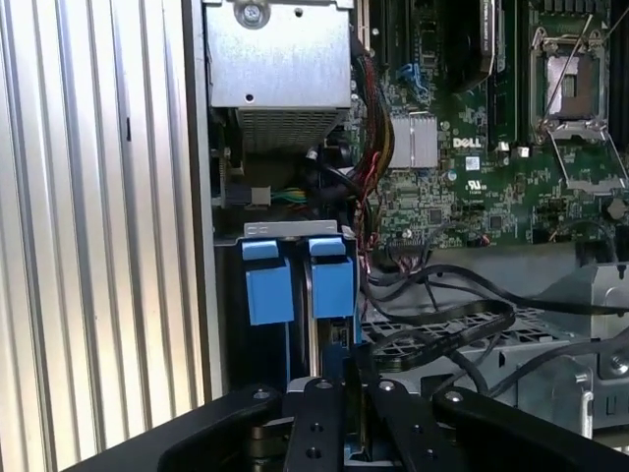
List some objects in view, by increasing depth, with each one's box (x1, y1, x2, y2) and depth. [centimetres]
- silver metal power supply: [204, 0, 353, 152]; 16.8 cm
- black cable: [489, 328, 629, 398]; 23.9 cm
- multicolored wire bundle: [271, 187, 307, 205]; 25.5 cm
- multicolored wire bundle: [349, 50, 395, 254]; 25.9 cm
- black cable: [361, 268, 488, 394]; 26.4 cm
- black cable: [390, 329, 489, 395]; 26.6 cm
- black cable: [432, 333, 501, 394]; 26.8 cm
- corrugated metal panel: [0, 0, 202, 472]; 31.4 cm
- black cable: [368, 271, 408, 287]; 33.3 cm
- black cable: [420, 221, 475, 267]; 33.5 cm
- green motherboard: [372, 0, 627, 248]; 34.5 cm
- cpu socket: [529, 28, 629, 194]; 34.9 cm

